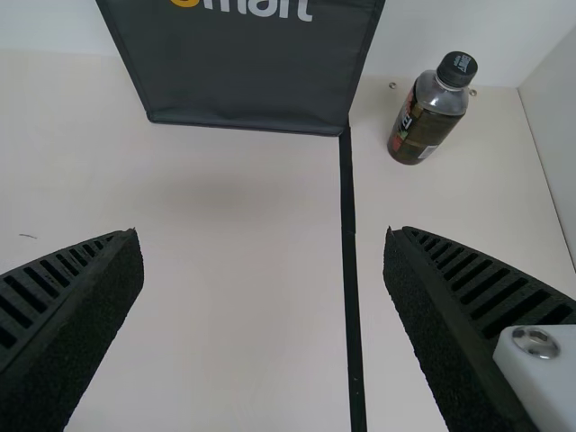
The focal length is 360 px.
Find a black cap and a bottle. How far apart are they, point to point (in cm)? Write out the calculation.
Black cap: at (456, 69), depth ≈ 39.5 cm
Bottle: at (436, 101), depth ≈ 42.3 cm
Offset in the image plane ≈ 2.9 cm
Depth offset = 42.3 - 39.5 = 2.8 cm
Straight-line distance = √(offset in the image plane² + depth offset²) = √(2.9² + 2.8²) = 4.0 cm
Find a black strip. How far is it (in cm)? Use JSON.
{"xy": [346, 180], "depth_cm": 50.9}
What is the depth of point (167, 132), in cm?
52.4
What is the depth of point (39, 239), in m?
0.441
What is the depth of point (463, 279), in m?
0.085
